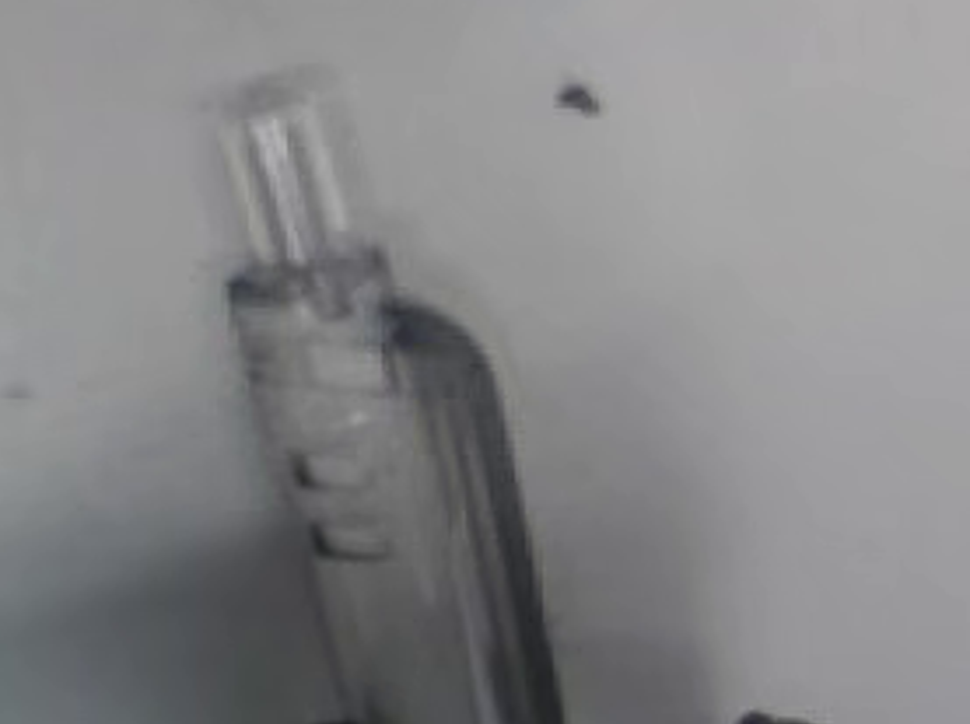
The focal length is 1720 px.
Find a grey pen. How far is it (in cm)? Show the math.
Location: (372, 393)
Opposite edges: (350, 713), (549, 658)
Size in the image = √((549 - 350)² + (713 - 658)²) = 206 px
Physical size ≈ 1.4 cm
Distance = focal length × physical size / size in the image = 1720 × 1.4 / 206 = 11.7 cm
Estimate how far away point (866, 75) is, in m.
0.118
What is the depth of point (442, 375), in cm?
11.5
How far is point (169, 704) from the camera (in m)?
0.124
